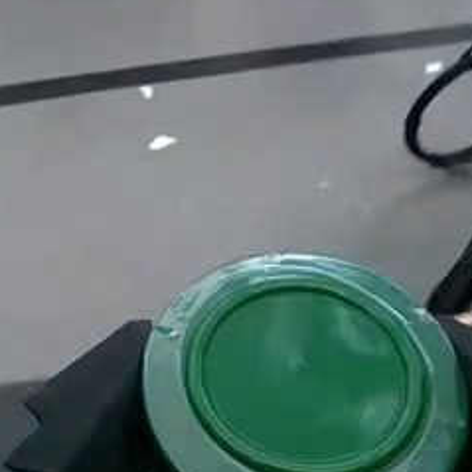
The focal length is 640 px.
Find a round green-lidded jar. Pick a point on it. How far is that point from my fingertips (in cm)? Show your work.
Where the fingertips would meet: at (281, 355), depth ≈ 11.0 cm
Round green-lidded jar: at (307, 395), depth ≈ 8.7 cm
Forward = object depth − fingertip depth = 8.7 − 11.0 = -2.3 cm
Right of the fingertips ≈ 0.1 cm
Down from the fingertips ≈ 0.2 cm
Distance = √(forward² + right² + down²) = √((-2.3)² + 0.1² + 0.2²) = 2.3 cm
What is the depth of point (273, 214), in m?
1.326
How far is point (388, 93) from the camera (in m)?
1.526
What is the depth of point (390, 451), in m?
0.082
